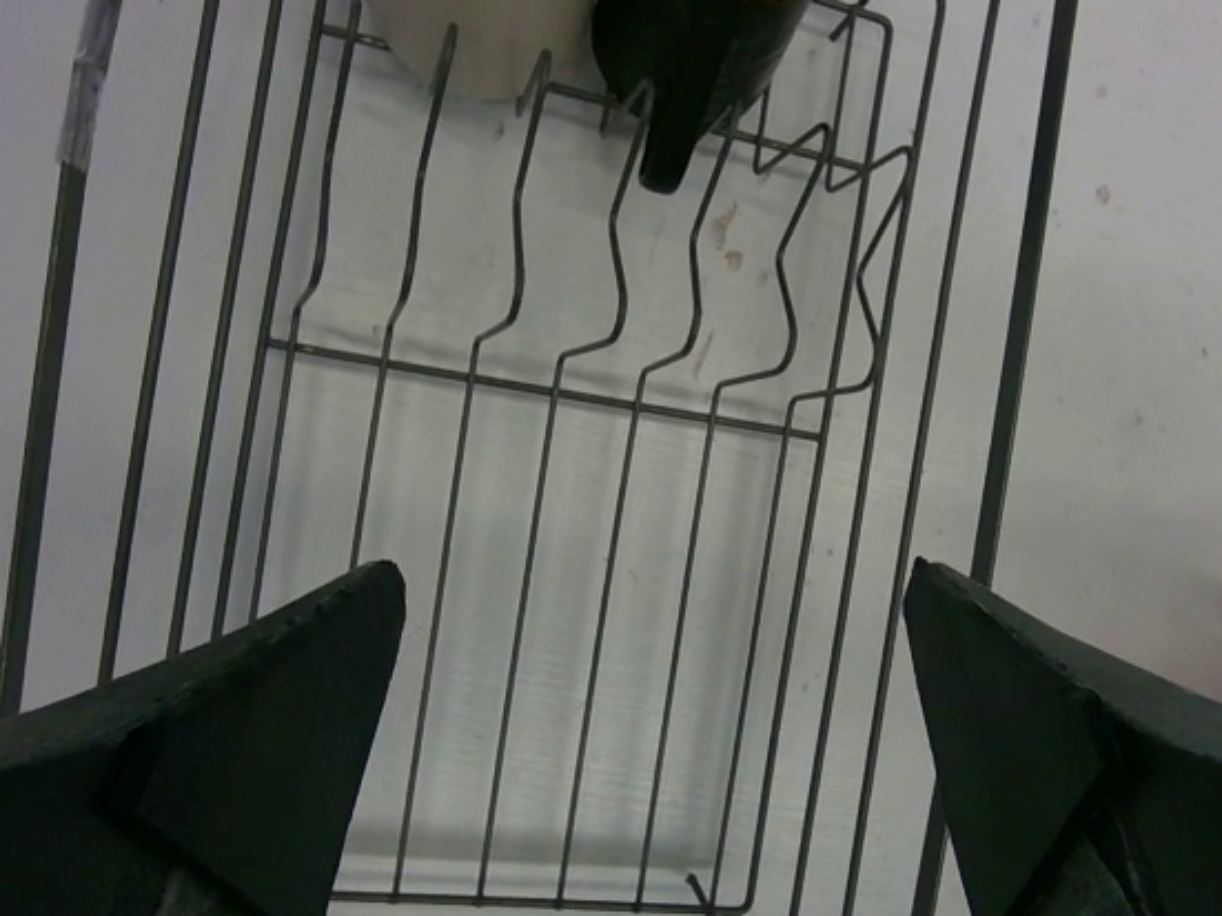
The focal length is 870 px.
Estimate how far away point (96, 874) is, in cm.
7.4
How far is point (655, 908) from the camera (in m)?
0.34
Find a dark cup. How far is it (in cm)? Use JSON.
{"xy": [693, 21], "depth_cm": 25.6}
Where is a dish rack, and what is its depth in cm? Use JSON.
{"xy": [584, 398], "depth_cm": 33.9}
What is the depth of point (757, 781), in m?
0.36
